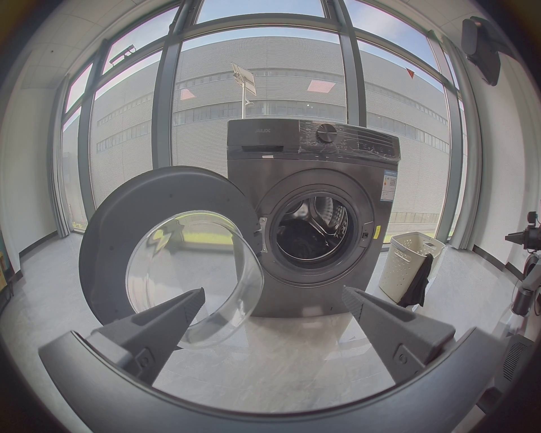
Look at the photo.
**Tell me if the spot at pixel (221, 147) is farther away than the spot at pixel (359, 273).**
Yes

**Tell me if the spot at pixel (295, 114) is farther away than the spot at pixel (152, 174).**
Yes

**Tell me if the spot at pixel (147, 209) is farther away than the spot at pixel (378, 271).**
No

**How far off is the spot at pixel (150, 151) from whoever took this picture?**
Roughly 0.887 metres

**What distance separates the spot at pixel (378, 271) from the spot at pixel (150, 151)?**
Roughly 2.015 metres

